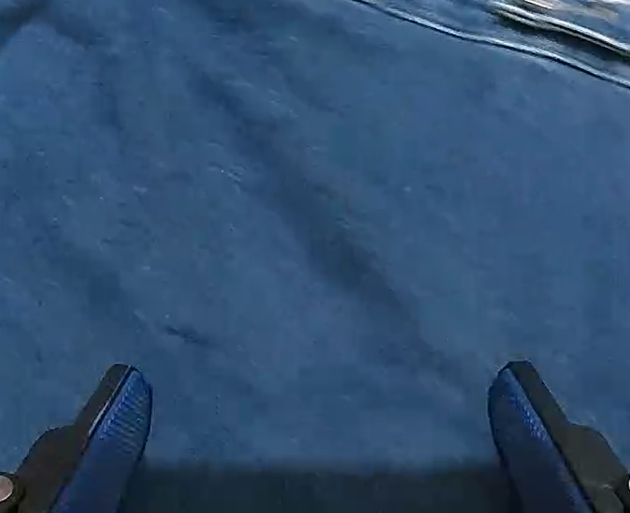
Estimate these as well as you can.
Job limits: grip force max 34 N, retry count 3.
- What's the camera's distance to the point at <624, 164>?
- 5.5 inches
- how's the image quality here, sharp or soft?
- It's a bit soft, with fine detail smeared.
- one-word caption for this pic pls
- Fabric
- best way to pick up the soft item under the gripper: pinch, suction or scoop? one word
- Pinch
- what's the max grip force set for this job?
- 34 N
